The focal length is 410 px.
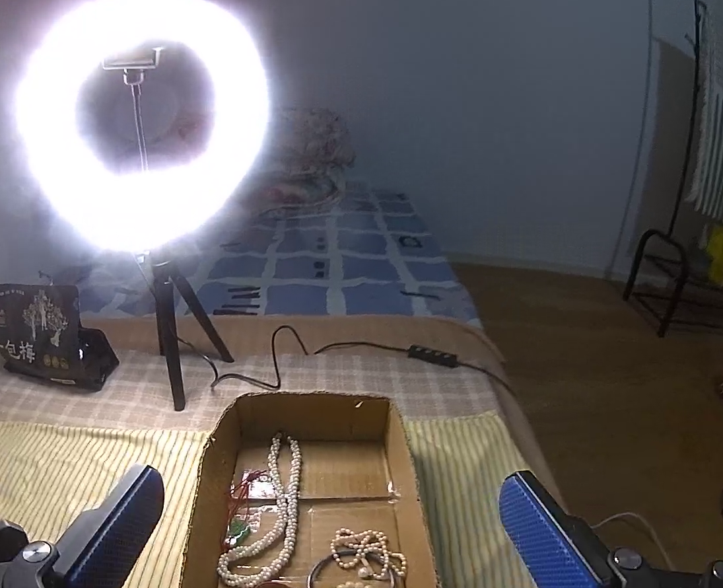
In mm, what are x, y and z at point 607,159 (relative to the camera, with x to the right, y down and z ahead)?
(1185, -683, 1631)

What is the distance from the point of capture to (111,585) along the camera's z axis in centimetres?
6.1

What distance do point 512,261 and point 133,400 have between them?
1.786 m

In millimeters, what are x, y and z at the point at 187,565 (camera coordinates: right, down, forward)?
(-122, 190, 222)

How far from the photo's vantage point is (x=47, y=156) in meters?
0.335

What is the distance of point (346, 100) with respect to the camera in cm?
153.1

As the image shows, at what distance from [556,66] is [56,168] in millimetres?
1852

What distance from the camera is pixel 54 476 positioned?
12.64 inches

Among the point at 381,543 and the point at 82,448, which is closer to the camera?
the point at 381,543

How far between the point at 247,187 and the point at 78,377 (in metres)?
0.826

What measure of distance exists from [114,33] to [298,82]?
1.331 meters

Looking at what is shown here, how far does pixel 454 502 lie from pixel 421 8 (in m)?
1.708

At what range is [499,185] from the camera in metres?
1.718

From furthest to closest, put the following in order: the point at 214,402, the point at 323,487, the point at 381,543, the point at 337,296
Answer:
the point at 337,296
the point at 214,402
the point at 323,487
the point at 381,543

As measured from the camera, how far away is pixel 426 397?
499 millimetres

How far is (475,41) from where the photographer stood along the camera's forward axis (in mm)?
1417

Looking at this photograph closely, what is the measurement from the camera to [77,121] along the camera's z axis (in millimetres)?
336

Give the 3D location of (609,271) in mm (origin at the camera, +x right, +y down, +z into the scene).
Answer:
(1321, -159, 1883)

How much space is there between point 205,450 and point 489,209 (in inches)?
66.93

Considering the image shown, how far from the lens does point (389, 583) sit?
0.881 feet

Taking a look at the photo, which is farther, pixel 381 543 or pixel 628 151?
pixel 628 151

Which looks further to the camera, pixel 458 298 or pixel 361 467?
pixel 458 298

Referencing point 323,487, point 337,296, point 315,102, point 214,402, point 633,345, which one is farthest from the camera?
point 315,102
